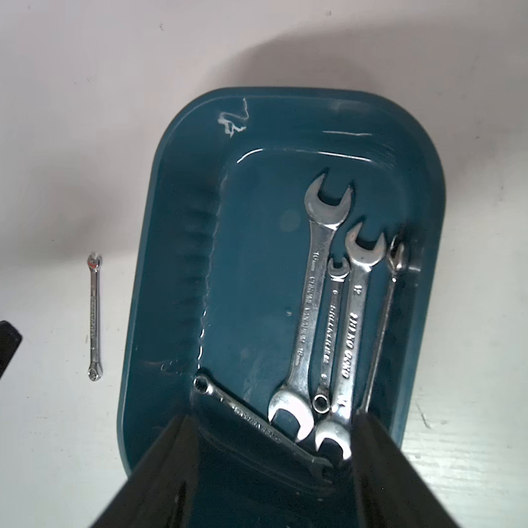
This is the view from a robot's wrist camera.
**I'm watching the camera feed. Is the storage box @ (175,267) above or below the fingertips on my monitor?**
Above

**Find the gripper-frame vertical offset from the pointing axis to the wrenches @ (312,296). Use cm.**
Down: 4.7 centimeters

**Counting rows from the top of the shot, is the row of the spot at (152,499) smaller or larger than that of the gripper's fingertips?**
Larger

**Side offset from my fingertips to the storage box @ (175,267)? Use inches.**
Left: 2.6 inches

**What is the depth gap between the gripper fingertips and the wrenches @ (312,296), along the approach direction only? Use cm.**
12.9 centimeters

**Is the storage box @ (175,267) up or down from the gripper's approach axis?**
Down

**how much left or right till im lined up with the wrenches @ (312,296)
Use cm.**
Right: 2.9 centimeters

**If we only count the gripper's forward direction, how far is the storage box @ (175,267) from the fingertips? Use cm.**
13.6 centimeters

